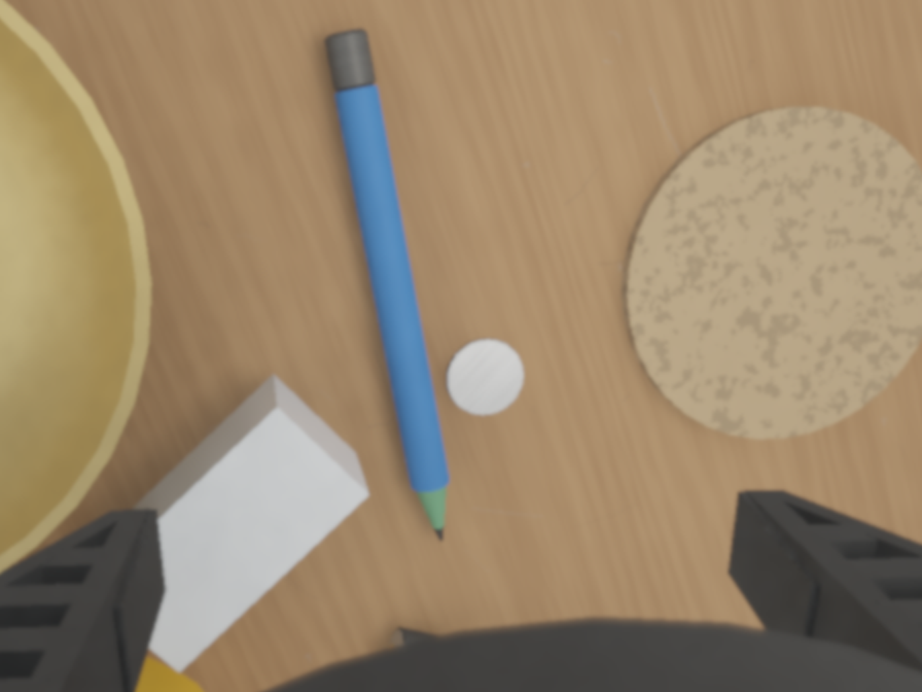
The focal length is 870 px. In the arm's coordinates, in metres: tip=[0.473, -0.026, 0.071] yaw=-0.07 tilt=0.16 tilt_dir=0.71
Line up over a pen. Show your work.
Pen: pixel (390, 267)
Spot straight below the gripper: (334, 303)
Gap right in the picture: about 0.013 m
Gap up in the picture: about 0.010 m
Picture right, in the arm's axes = (cos(yaw), sin(yaw)) = (cos(-0.07), sin(-0.07)) = (0.998, -0.070)
Picture up, in the arm's axes = (-sin(yaw), cos(yaw)) = (0.070, 0.998)
Move = gap right * picture right + gap up * picture up = 0.013 * (0.998, -0.070) + 0.010 * (0.070, 0.998) = (0.014, 0.009) m
New position = tip + move = (0.473, -0.026) + (0.014, 0.009) = (0.487, -0.017) m
Length of the move = sqrt(0.014^2 + 0.009^2) = 0.017 m
Lined up before moving (within 0.02 m)? 0.017 < 0.02, so yes
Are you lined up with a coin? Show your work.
Coin: pixel (485, 376)
Spot straight below the gripper: (334, 303)
Gap right in the picture: about 0.040 m
Gap up in the picture: about -0.021 m
Picture right, in the arm's axes = (cos(yaw), sin(yaw)) = (cos(-0.07), sin(-0.07)) = (0.998, -0.070)
Picture up, in the arm's axes = (-sin(yaw), cos(yaw)) = (0.070, 0.998)
Move = gap right * picture right + gap up * picture up = 0.040 * (0.998, -0.070) + (-0.021) * (0.070, 0.998) = (0.038, -0.024) m
New position = tip + move = (0.473, -0.026) + (0.038, -0.024) = (0.511, -0.050) m
Length of the move = sqrt(0.038^2 + (-0.024)^2) = 0.045 m
Lined up (within 0.02 m)? 0.045 >= 0.02, so no
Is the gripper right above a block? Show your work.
Block: pixel (246, 514)
Spot straight below the gripper: (334, 303)
Gap right in the picture: about -0.025 m
Gap up in the picture: about -0.044 m
Picture right, in the arm's axes = (cos(yaw), sin(yaw)) = (cos(-0.07), sin(-0.07)) = (0.998, -0.070)
Picture up, in the arm's axes = (-sin(yaw), cos(yaw)) = (0.070, 0.998)
Move = gap right * picture right + gap up * picture up = -0.025 * (0.998, -0.070) + (-0.044) * (0.070, 0.998) = (-0.028, -0.042) m
New position = tip + move = (0.473, -0.026) + (-0.028, -0.042) = (0.445, -0.068) m
Length of the move = sqrt((-0.028)^2 + (-0.042)^2) = 0.050 m
Lined up (within 0.02 m)? 0.050 >= 0.02, so no
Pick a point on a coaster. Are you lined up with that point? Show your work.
Coaster: pixel (782, 271)
Spot straight below the gripper: (334, 303)
Gap right in the picture: about 0.120 m
Gap up in the picture: about 0.003 m
Picture right, in the arm's axes = (cos(yaw), sin(yaw)) = (cos(-0.07), sin(-0.07)) = (0.998, -0.070)
Picture up, in the arm's axes = (-sin(yaw), cos(yaw)) = (0.070, 0.998)
Move = gap right * picture right + gap up * picture up = 0.120 * (0.998, -0.070) + 0.003 * (0.070, 0.998) = (0.120, -0.005) m
New position = tip + move = (0.473, -0.026) + (0.120, -0.005) = (0.593, -0.031) m
Length of the move = sqrt(0.120^2 + (-0.005)^2) = 0.120 m
Lined up (within 0.02 m)? 0.120 >= 0.02, so no
